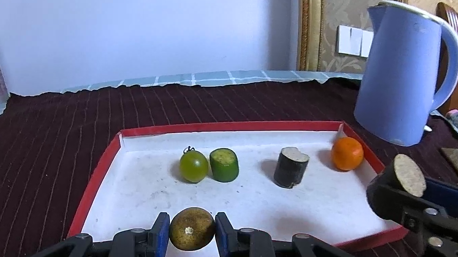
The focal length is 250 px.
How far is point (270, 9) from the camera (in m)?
0.692
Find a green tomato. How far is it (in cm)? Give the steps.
Pixel: (193, 166)
Endpoints: (187, 181), (200, 152)
Apparent size = √((200 − 187)² + (181 − 152)²) = 32 px
Real size ≈ 3.5 cm
Depth = focal length × real size / apparent size = 250 × 3.5 / 32 = 27.3 cm
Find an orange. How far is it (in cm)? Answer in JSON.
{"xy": [346, 153], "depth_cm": 26.3}
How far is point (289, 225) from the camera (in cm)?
22.4
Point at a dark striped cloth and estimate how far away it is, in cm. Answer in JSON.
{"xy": [41, 153], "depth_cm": 35.5}
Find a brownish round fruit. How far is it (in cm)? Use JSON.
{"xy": [192, 233], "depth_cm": 13.2}
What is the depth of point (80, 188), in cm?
28.5
